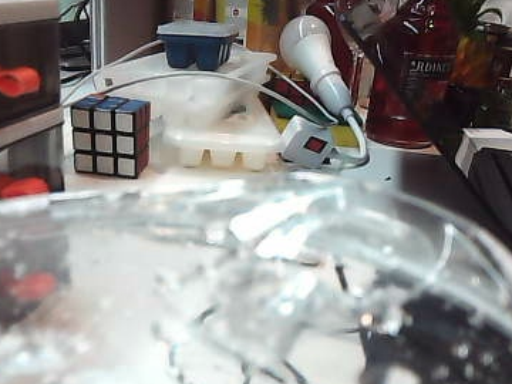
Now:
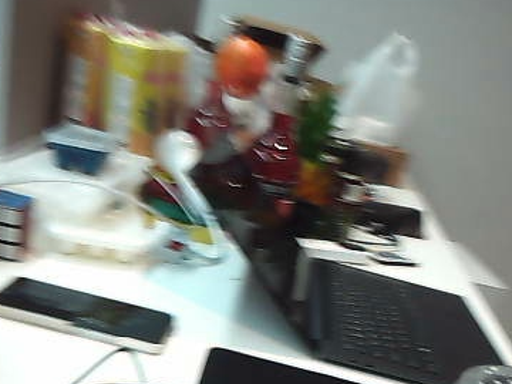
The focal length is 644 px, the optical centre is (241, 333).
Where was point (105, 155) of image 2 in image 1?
[223, 46]
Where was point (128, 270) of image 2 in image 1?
[263, 178]
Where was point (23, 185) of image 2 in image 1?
[134, 86]
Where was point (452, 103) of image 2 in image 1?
out of view
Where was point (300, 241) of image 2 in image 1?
[463, 130]
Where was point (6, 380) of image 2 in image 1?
[140, 303]
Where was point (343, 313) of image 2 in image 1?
out of view
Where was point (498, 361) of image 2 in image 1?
out of view
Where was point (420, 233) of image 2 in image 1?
out of view
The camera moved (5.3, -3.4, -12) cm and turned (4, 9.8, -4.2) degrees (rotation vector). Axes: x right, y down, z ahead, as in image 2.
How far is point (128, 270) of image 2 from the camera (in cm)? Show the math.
Same point in image 1: (263, 178)
Lens distortion: small
Corrected for the turn = (263, 178) rotated by (-4, -9.8, 4.2) degrees = (162, 222)
Parallax in y = 222 - 270 = -48 px
Pixels from centre = 222 - 333 = -111 px
Depth = (focal length * move down - pixels from centre * move ahead) / parallax = (644 * (-3.4) - (-111) * (-12)) / (-48) = (-2189.6 - 1332) / (-48) = -3521.6 / (-48) = 73.4 cm
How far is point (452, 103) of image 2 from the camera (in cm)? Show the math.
Same point in image 1: out of view, so can't triangulate
Estimated depth: about 175.2 cm
